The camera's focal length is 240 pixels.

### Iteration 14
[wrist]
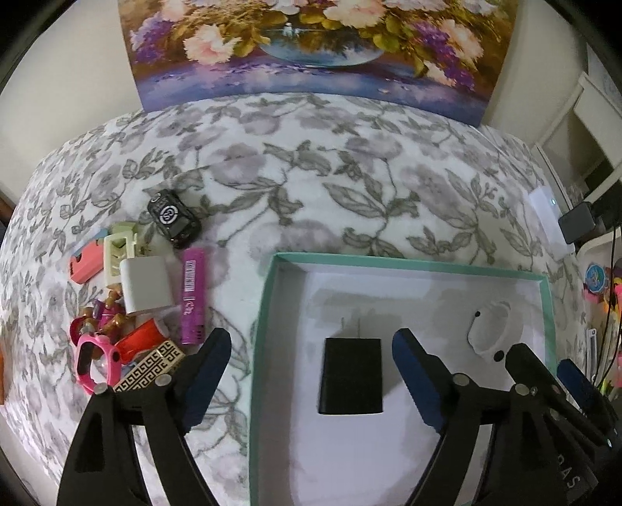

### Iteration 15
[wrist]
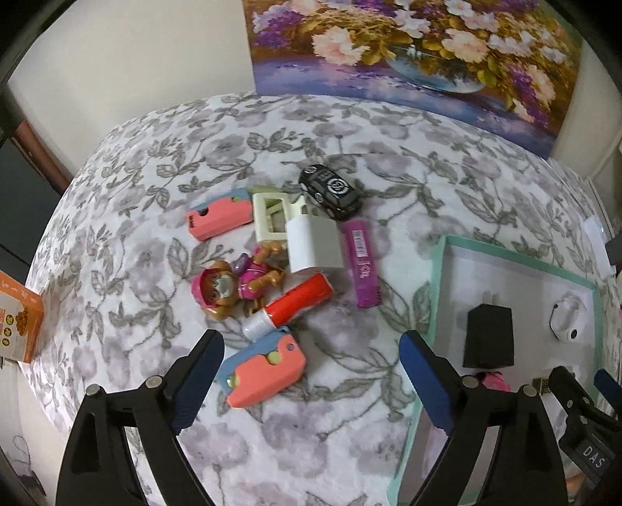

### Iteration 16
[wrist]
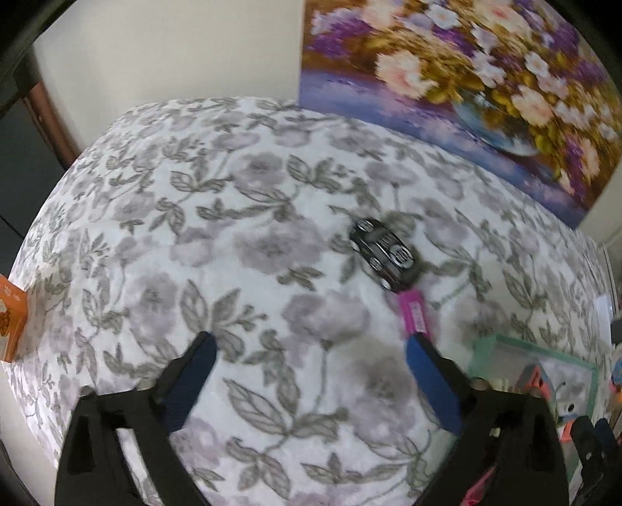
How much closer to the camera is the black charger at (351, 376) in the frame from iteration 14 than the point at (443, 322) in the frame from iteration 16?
4.8 centimeters
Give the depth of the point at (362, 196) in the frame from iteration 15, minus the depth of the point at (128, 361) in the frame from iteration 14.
9.5 centimeters
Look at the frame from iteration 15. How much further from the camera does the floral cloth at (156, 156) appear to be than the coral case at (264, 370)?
15.2 centimeters
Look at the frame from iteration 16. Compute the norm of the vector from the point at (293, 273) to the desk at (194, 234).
10.9 centimeters
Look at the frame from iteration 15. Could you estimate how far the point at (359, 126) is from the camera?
28.5 centimeters
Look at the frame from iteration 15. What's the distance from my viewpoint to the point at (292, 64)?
28.9 centimeters
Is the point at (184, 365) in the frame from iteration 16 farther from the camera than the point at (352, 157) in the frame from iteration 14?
no
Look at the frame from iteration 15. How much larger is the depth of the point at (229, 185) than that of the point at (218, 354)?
14.0 centimeters
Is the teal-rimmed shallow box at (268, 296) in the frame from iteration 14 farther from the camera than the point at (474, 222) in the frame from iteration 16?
no
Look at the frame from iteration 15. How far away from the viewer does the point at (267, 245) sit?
19.7 centimeters
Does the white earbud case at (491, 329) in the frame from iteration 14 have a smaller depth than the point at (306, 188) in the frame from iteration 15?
yes
